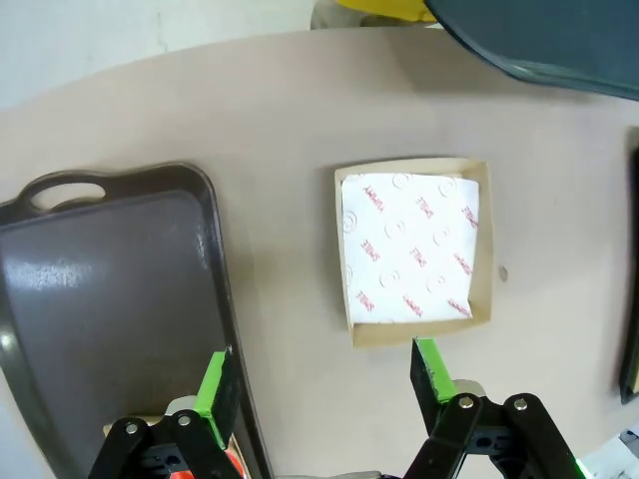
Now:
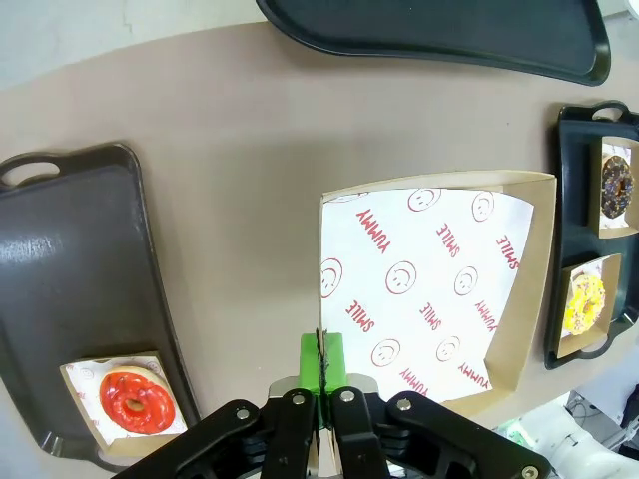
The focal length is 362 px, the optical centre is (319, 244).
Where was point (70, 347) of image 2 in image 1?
[115, 401]
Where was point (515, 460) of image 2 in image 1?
on the gripper
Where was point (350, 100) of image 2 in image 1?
[456, 121]
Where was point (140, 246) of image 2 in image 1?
[209, 289]
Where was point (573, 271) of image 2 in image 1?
out of view
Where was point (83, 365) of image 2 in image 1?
hidden
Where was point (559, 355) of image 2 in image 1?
[635, 390]
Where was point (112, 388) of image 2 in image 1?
hidden
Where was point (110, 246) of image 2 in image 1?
[170, 288]
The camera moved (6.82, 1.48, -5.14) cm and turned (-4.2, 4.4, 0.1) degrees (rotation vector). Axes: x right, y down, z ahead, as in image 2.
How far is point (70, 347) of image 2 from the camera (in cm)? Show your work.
In image 1: (115, 401)
Lens distortion: too large to triangulate
Depth by eye ≈ 34.9 cm
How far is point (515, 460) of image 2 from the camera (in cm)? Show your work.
In image 1: it moves with the camera, so can't triangulate
Depth by eye ≈ 6.8 cm
